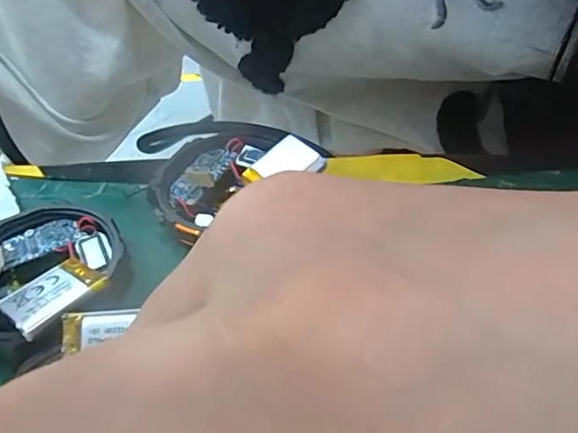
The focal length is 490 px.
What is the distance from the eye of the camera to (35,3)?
22.0cm

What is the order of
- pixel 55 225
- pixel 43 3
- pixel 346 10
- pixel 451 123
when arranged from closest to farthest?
pixel 55 225 → pixel 346 10 → pixel 43 3 → pixel 451 123

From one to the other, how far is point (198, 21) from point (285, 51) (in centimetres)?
4.7

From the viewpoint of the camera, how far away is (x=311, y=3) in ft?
0.61

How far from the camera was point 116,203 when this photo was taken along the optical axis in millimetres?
174

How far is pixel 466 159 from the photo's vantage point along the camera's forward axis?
0.823 ft

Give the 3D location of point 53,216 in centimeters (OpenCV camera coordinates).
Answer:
(-7.4, 0.1, 16.1)

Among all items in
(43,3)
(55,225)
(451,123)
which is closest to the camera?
(55,225)

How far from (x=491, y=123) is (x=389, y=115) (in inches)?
2.06

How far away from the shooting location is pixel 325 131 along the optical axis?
0.30 meters

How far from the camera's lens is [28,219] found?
160 mm

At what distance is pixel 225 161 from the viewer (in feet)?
0.57

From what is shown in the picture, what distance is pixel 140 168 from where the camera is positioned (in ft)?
0.60

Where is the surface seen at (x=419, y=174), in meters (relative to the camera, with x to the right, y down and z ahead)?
(0.046, -0.014, 0.170)

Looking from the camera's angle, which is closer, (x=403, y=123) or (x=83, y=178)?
(x=83, y=178)

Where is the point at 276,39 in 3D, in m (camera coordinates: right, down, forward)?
(-0.004, -0.071, 0.204)

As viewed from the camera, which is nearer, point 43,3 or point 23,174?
point 23,174

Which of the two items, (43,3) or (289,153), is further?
(43,3)

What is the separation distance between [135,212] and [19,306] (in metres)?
0.05

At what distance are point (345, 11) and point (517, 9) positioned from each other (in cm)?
6.2

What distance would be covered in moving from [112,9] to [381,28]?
131mm

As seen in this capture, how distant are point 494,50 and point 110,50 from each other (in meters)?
0.17

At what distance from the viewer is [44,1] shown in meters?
0.22
